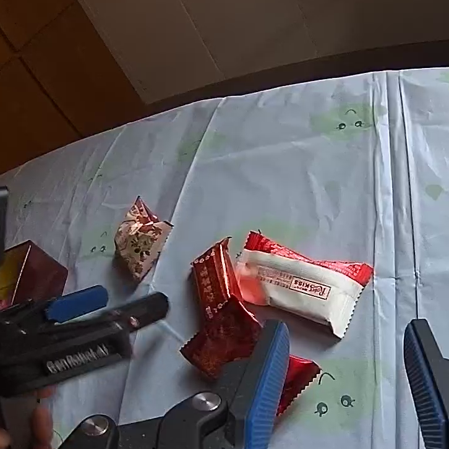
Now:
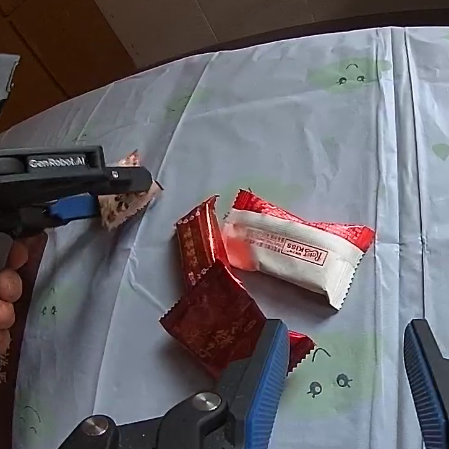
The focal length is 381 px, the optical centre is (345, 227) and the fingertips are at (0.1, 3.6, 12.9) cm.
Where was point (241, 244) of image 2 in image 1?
[253, 281]
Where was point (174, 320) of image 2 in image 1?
[193, 350]
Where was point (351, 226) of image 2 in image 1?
[351, 264]
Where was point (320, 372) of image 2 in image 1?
[325, 393]
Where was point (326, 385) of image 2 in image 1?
[331, 405]
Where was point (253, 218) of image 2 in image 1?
[263, 257]
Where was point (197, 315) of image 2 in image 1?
[215, 345]
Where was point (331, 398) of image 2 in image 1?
[336, 416]
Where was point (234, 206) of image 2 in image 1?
[246, 246]
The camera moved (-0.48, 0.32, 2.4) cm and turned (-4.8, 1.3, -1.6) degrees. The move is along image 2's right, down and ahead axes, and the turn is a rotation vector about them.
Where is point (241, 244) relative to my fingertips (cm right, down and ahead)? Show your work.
In image 1: (253, 281)
Lens distortion: small
Corrected for the turn = (253, 281) rotated by (4.8, -1.3, 1.6) degrees = (244, 246)
Parallax in x = 244 - 241 = 3 px, too small to triangulate
Depth by eye ≈ 21.2 cm
Right of the camera = (x - centre x) * depth / focal length = (241 - 345) * 21.2 / 381 = -5.8 cm
Down from the camera = (y - centre y) * depth / focal length = (244 - 227) * 21.2 / 381 = 0.9 cm
From the fingertips = (right, down, depth) - fingertips = (-5.8, 0.9, 21.2) - (0.1, 3.6, 12.9) = (-5.9, -2.7, 8.3) cm
Between the fingers? no
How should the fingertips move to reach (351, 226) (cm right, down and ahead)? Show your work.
In image 1: (351, 264)
Lens distortion: small
Corrected for the turn = (351, 264) rotated by (4.8, -1.3, 1.6) degrees = (342, 232)
Parallax in x = 342 - 351 = -9 px, too small to triangulate
Depth by eye ≈ 20.9 cm
Right of the camera = (x - centre x) * depth / focal length = (351 - 345) * 20.9 / 381 = 0.3 cm
Down from the camera = (y - centre y) * depth / focal length = (226 - 227) * 20.9 / 381 = -0.1 cm
From the fingertips = (right, down, depth) - fingertips = (0.3, -0.1, 20.9) - (0.1, 3.6, 12.9) = (0.2, -3.7, 8.0) cm
Between the fingers? no
